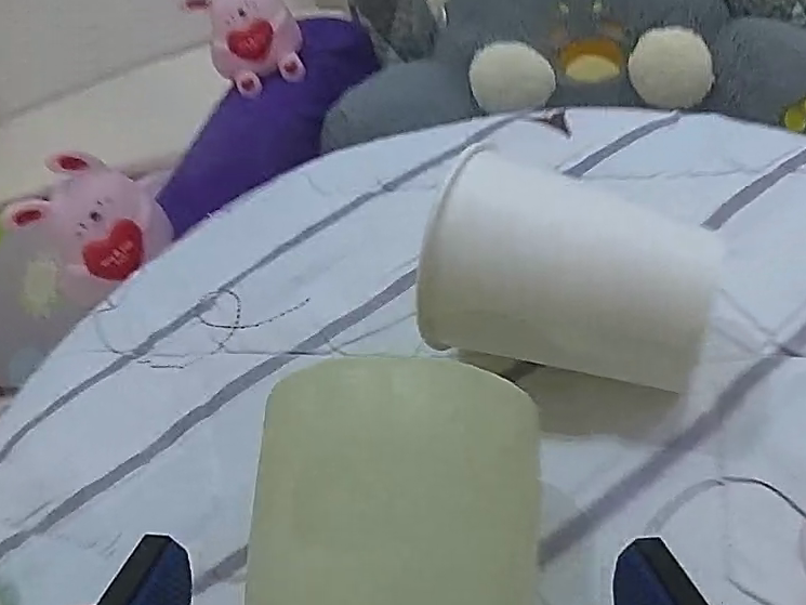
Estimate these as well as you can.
If I put my fingers on the right side of the pale green cup located at (394, 590), from the camera's view, are they between the pale green cup located at (394, 590) and the white paper cup located at (564, 290)?
Answer:
Yes
If a scanner moves across this frame right to left, which of the white paper cup located at (564, 290) or the pale green cup located at (394, 590) gets scanned earlier?
Answer:
The white paper cup
